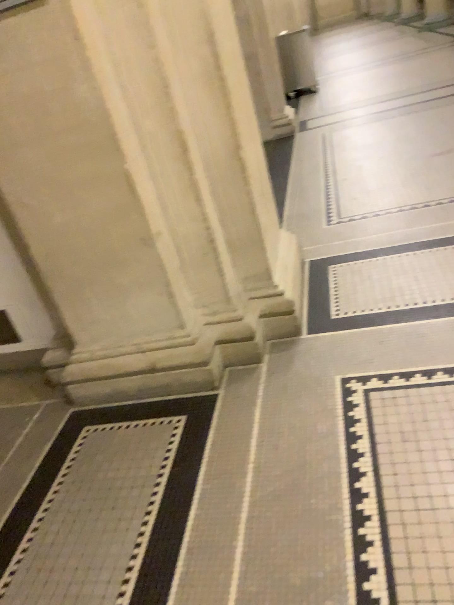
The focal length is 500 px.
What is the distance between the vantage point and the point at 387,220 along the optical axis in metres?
3.30

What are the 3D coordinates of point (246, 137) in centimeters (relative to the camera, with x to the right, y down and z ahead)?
(9, -68, 213)

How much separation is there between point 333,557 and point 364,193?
296 centimetres

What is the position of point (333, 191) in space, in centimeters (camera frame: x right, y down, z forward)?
(87, -84, 403)

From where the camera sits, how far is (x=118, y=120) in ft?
6.03

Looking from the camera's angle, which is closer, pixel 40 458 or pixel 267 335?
pixel 40 458

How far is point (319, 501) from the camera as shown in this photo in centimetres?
157

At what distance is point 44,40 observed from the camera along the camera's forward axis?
5.45ft

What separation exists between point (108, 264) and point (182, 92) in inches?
29.2

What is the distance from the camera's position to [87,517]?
1755mm

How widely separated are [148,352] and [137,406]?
0.83 feet

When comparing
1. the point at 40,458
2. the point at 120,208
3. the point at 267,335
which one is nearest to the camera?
the point at 120,208

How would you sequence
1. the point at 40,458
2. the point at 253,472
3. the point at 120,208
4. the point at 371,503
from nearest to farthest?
the point at 371,503 < the point at 253,472 < the point at 120,208 < the point at 40,458

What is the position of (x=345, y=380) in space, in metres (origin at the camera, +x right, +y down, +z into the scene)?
(0.49, 0.34, 2.04)

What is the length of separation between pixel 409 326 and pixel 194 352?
3.16 feet

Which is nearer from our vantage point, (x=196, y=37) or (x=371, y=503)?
(x=371, y=503)

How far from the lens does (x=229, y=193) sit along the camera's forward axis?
7.18ft

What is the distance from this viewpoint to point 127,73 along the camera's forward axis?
1.82 m

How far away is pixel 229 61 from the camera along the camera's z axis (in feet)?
6.86

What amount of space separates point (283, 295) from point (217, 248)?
1.48ft

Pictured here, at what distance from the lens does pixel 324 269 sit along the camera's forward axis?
115 inches

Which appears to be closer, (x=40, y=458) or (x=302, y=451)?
(x=302, y=451)

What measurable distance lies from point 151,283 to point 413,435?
3.78 ft
